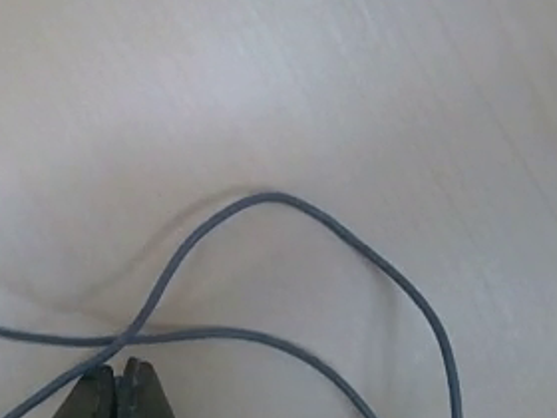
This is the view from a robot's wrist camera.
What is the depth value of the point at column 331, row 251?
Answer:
16.1 cm.
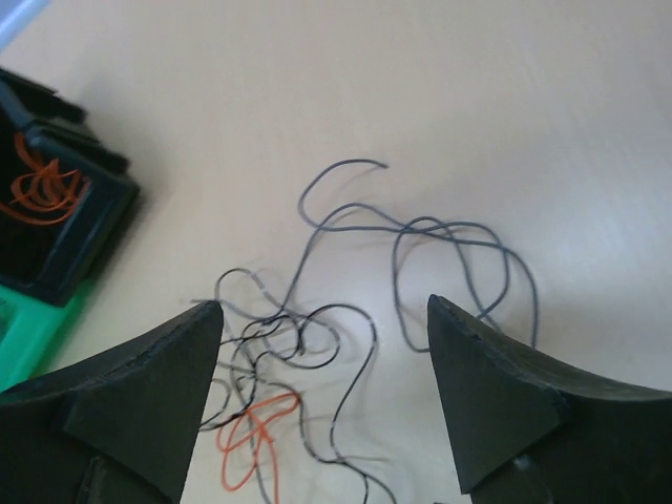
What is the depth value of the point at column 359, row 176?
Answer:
24.7 cm.
